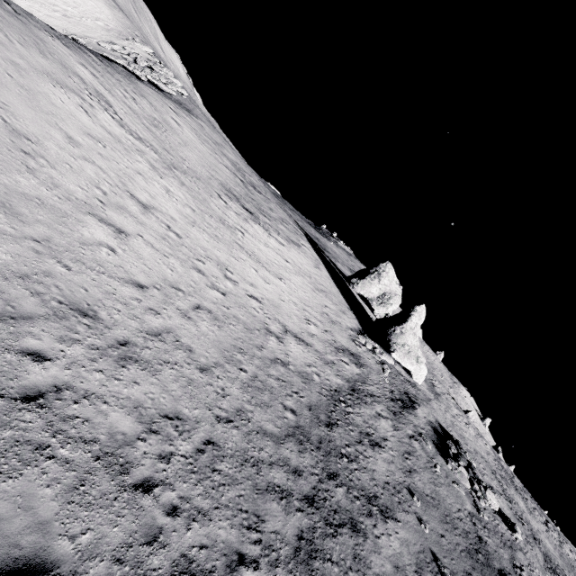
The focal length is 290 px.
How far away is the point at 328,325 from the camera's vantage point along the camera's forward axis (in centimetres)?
2333

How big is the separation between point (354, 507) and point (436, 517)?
21.5 ft

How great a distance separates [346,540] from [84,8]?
75.4m

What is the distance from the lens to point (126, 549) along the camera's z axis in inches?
233

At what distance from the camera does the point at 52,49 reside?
52.0 feet

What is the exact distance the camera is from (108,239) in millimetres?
11367

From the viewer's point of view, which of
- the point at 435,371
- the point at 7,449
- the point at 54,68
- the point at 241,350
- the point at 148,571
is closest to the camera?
the point at 7,449

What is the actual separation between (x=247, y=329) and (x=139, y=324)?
19.2 ft

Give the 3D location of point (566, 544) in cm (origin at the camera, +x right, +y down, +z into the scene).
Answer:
(2746, 2533, 2839)

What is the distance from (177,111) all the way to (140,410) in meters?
30.0

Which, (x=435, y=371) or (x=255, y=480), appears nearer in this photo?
(x=255, y=480)

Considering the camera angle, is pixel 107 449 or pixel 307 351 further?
pixel 307 351

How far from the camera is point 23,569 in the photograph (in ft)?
15.5

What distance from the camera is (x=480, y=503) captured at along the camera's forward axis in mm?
18844

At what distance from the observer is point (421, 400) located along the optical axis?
26.0 meters

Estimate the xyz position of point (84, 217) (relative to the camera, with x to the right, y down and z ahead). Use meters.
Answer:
(-7.84, -2.72, 11.07)

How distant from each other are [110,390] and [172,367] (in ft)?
7.54

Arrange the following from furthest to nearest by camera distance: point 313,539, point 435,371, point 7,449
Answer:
point 435,371, point 313,539, point 7,449

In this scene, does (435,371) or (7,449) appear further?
(435,371)

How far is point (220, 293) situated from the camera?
50.2ft

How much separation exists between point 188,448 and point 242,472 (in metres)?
2.03

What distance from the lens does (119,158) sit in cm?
1516

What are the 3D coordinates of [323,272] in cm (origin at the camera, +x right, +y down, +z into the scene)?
(416, -184, 3372)
